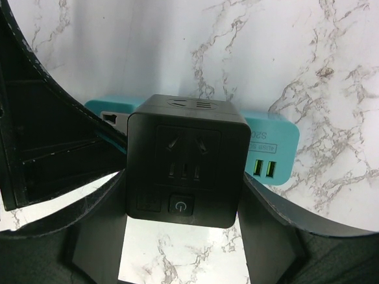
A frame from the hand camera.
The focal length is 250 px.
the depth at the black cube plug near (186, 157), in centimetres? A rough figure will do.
12

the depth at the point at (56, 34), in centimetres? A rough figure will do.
21

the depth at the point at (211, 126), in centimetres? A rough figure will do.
12

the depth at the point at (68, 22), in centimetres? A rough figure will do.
21

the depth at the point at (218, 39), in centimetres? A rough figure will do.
20

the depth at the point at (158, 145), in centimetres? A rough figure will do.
12

